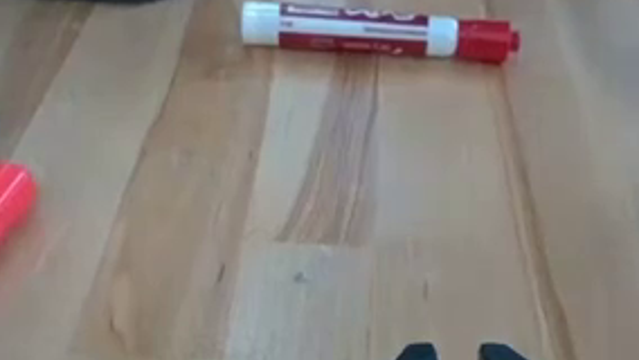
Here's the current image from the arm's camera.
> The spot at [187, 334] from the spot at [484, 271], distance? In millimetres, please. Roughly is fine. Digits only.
96
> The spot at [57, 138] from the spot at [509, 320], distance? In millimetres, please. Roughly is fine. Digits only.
178
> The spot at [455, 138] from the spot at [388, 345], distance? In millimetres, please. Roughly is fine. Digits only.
106
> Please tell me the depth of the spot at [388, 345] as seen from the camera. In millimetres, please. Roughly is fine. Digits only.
213
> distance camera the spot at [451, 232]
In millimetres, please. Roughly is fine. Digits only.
249
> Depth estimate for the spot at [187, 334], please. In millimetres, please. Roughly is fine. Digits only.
217
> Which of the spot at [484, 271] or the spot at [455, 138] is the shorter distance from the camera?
spot at [484, 271]
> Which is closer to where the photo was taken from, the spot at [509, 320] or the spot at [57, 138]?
spot at [509, 320]
